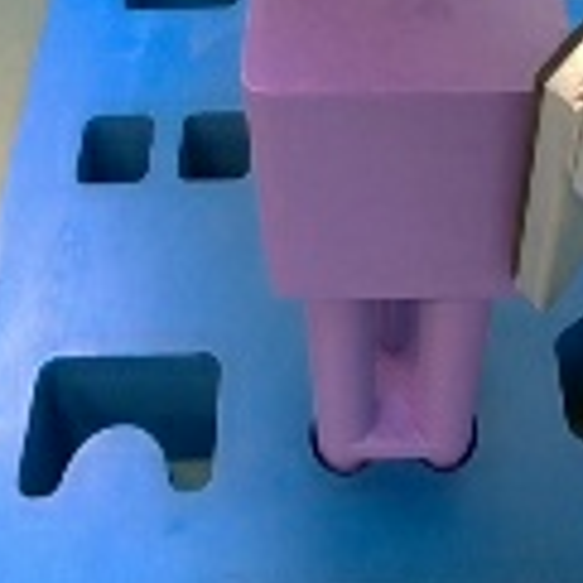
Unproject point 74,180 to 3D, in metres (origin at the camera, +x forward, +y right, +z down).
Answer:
(0.252, -0.069, -0.027)

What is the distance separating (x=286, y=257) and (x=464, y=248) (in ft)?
0.10

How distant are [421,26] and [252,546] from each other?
11.3cm

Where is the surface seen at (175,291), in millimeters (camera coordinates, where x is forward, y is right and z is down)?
(230, -34, 0)

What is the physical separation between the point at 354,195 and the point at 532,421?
0.10 metres

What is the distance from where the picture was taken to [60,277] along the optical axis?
235mm

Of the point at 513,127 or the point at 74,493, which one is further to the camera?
the point at 74,493

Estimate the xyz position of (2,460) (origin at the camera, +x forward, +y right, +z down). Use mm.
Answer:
(209, -75, 33)

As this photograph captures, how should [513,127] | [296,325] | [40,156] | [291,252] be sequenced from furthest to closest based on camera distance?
[40,156]
[296,325]
[291,252]
[513,127]

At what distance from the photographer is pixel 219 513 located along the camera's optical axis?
0.646 ft

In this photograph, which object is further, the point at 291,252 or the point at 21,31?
the point at 21,31

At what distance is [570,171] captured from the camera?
11.0 cm

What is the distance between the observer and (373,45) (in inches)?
4.60

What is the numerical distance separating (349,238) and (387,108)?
0.074ft

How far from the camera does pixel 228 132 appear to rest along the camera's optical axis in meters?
0.27

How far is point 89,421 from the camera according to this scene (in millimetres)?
241

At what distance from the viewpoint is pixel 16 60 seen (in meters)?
0.35

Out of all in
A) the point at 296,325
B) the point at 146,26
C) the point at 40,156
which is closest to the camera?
the point at 296,325

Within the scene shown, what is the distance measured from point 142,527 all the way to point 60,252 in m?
0.07

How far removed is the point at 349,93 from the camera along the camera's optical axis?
113 mm

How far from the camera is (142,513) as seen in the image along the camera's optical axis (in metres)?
0.20

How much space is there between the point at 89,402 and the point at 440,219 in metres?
0.14

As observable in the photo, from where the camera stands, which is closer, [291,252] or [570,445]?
[291,252]
